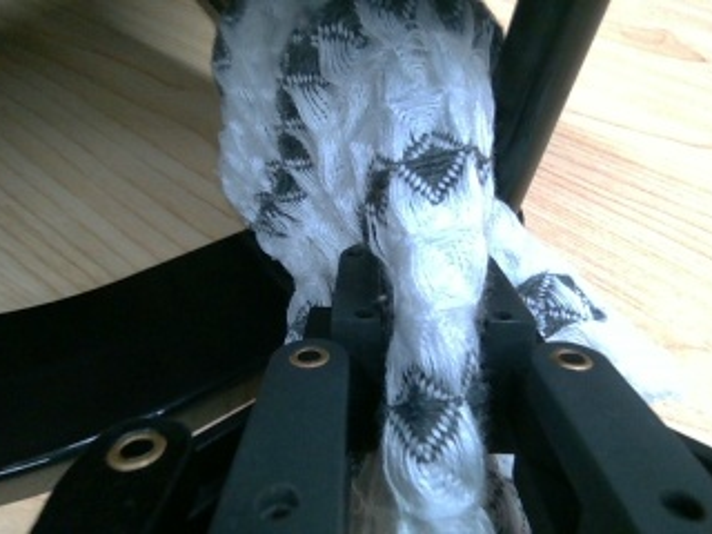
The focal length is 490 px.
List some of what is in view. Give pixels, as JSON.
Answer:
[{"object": "thin black post", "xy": [539, 99]}]

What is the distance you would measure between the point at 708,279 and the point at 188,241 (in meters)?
0.153

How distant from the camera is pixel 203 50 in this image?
195mm

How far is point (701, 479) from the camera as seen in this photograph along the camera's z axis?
47 mm

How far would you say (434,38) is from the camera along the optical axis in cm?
8.1

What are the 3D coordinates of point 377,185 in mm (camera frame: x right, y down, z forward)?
(4, -13, 79)

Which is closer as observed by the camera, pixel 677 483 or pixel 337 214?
pixel 677 483

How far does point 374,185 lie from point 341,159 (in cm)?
1.3

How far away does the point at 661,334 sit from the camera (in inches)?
5.02

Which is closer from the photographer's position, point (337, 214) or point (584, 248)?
point (337, 214)

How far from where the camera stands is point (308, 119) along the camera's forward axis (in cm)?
9.0

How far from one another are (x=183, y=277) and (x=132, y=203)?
40 mm

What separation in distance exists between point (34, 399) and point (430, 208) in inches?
3.23

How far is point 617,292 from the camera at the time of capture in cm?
13.5

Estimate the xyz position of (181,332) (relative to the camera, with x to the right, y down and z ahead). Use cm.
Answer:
(-3.6, 1.4, 10.1)

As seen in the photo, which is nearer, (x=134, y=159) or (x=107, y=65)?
(x=134, y=159)

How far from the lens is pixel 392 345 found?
0.074 metres

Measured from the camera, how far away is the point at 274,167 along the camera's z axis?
0.097m
